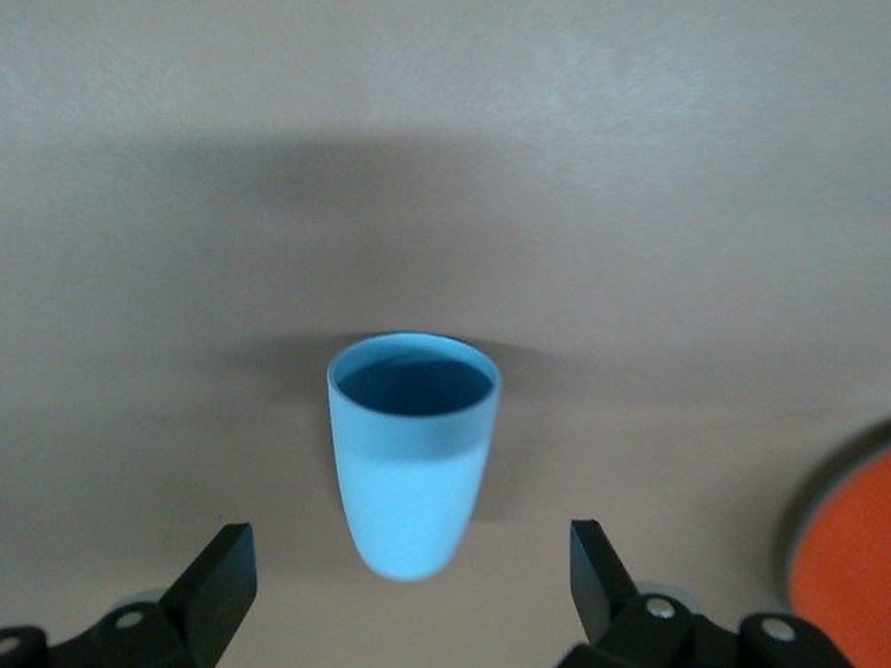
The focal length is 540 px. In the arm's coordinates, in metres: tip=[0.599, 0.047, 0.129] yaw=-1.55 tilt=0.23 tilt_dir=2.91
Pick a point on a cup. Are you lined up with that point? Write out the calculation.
Cup: at (412, 395)
Spot straight below the gripper: (430, 428)
Gap right in the image ≈ -0.014 m
Gap up in the image ≈ -0.011 m (measured parallel to the ground, though from here the point appears above the landing spot)
Image right, in the arm's axes = (cos(yaw), sin(yaw)) = (cos(-1.55), sin(-1.55)) = (0.021, -1.000)
Image up, in the arm's axes = (-sin(yaw), cos(yaw)) = (1.000, 0.021)
Move = gap right × image right + gap up × image up = -0.014 × (0.021, -1.000) + (-0.011) × (1.000, 0.021) = (-0.011, 0.014) m
Target = tip + move = (0.599, 0.047) + (-0.011, 0.014) = (0.588, 0.061) m
Length of the move = √((-0.011)² + 0.014²) = 0.018 m
Lined up (within 0.02 m)? 0.018 < 0.02, so yes
